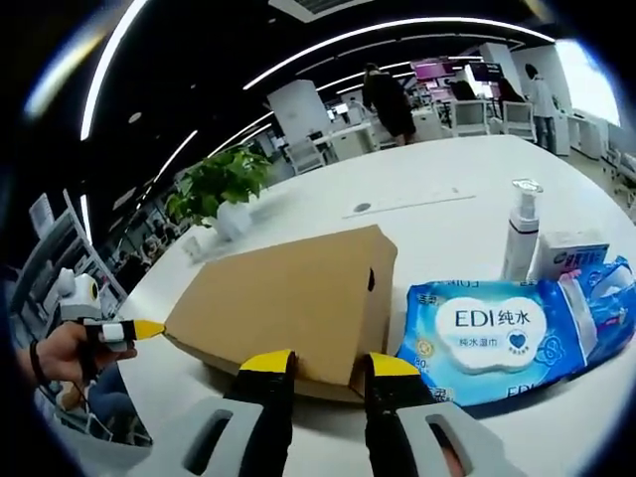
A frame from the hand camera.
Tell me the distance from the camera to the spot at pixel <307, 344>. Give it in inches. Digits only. 4.8
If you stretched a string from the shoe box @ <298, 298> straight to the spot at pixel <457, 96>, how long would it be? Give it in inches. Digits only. 98.4
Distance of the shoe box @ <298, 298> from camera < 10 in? yes
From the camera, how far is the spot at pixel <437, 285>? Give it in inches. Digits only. 7.1
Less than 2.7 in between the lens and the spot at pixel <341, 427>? no
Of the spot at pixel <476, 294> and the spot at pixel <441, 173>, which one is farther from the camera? spot at pixel <441, 173>
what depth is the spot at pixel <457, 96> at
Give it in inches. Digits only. 55.1
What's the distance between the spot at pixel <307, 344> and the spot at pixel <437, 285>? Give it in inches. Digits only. 5.3
